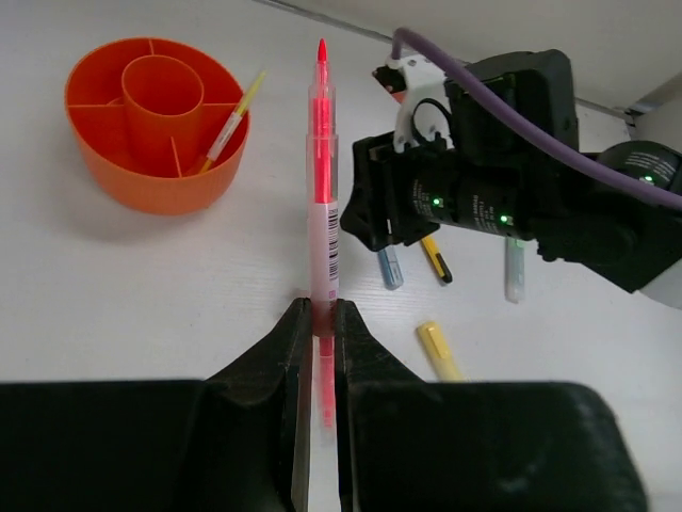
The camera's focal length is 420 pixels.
How far off is the surface at (35, 306) from whoever took this picture? In mm, please. Number only.

353

Depth order question: does the surface at (471, 130) come after the surface at (301, 266) going away from the camera? Return a boolean.

false

how far is it the surface at (494, 24) to the surface at (301, 266)
In mm, please. Number only.

508

